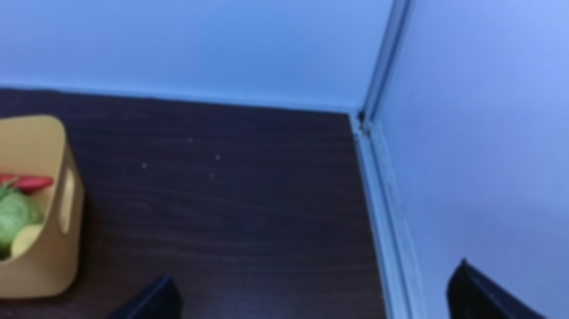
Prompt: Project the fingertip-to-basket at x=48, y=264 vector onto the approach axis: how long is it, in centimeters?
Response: about 8.3 cm

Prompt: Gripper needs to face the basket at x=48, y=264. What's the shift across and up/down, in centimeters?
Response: 26.1 cm left, 13.5 cm down

